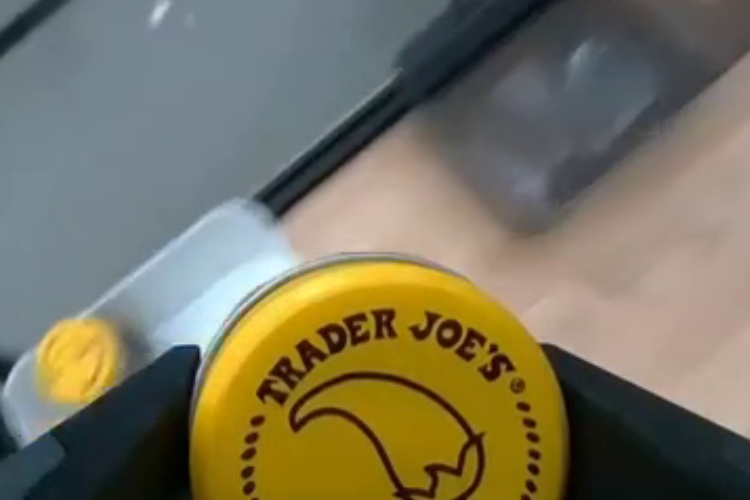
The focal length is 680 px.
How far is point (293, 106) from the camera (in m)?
1.46
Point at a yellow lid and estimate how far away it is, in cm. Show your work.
Location: (381, 448)
Edge pixels: (192, 448), (566, 448)
Apparent size = 566 - 192 = 374 px
Actual size ≈ 4.5 cm
Depth = focal length × actual size / apparent size = 680 × 4.5 / 374 = 8.2 cm
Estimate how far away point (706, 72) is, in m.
0.46
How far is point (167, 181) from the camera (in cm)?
147.6
